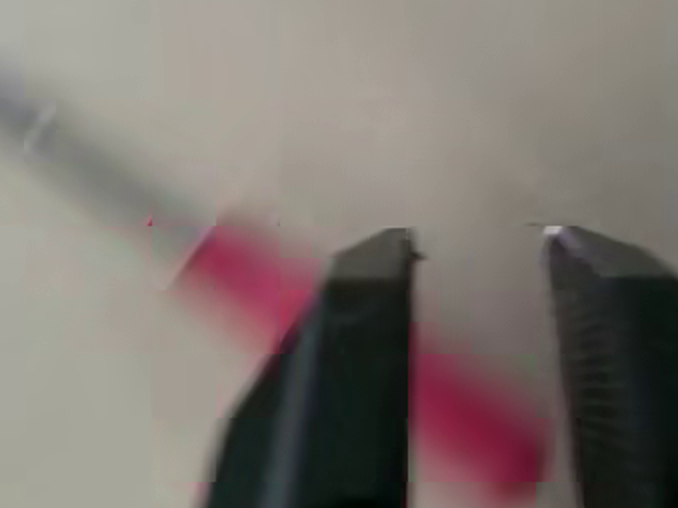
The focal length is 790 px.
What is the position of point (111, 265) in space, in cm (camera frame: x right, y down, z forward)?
(-5.2, 0.2, 18.7)

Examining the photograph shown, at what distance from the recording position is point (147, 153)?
0.637ft

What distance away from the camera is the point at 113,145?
0.644 ft

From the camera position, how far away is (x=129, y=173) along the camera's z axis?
19.4 centimetres

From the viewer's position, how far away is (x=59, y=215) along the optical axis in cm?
19.3

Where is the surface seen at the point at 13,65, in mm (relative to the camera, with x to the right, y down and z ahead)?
(-84, -49, 208)

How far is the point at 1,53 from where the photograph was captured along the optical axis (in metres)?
0.210

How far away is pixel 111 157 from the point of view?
0.196 meters

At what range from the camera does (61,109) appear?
0.202 m

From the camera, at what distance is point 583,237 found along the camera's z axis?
91mm

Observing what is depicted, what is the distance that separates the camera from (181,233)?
18.7 centimetres
